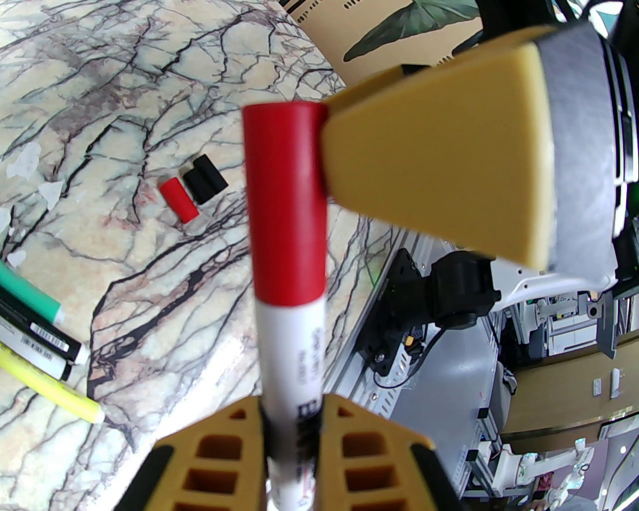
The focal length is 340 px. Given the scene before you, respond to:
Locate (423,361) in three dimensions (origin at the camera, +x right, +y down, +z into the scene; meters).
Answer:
(0.188, 0.165, 0.427)

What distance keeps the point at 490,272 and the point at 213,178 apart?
0.30 metres

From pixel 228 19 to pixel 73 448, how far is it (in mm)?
514

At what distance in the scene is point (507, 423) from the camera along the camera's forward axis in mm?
2268

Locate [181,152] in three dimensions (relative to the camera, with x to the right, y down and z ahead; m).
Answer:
(-0.099, -0.083, 0.282)

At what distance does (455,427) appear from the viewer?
1.665 feet

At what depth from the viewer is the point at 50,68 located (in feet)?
0.66

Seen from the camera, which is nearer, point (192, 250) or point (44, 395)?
point (44, 395)

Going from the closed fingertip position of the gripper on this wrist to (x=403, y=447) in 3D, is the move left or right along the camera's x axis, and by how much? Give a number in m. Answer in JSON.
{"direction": "right", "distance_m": 0.030}

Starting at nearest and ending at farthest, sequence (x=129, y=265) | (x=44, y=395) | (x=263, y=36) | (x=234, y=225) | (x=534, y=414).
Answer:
(x=44, y=395) < (x=129, y=265) < (x=234, y=225) < (x=263, y=36) < (x=534, y=414)

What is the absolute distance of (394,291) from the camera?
16.35 inches

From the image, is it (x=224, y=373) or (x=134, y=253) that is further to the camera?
(x=224, y=373)

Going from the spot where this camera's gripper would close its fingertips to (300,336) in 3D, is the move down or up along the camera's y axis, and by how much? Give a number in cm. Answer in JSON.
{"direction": "up", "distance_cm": 2.7}

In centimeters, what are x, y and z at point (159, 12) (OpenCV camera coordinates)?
(-16.0, -28.2, 30.0)

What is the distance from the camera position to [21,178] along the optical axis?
0.18 meters

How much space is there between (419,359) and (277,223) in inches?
17.74

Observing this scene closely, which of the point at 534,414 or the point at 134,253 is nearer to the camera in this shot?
the point at 134,253

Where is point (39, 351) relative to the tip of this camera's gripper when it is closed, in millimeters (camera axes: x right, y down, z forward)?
(-152, 21, 60)

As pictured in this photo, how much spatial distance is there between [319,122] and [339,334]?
1.077 ft

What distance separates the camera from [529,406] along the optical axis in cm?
221.3

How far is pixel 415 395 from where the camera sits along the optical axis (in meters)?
0.43

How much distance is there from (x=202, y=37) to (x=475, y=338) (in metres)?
0.77

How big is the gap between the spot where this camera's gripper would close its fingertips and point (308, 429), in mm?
19

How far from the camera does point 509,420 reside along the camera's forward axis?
89.49 inches

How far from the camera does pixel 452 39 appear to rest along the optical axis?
17.46 inches

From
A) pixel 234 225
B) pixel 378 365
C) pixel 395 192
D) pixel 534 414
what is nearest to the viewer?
pixel 395 192

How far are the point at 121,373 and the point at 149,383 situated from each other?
0.02 meters
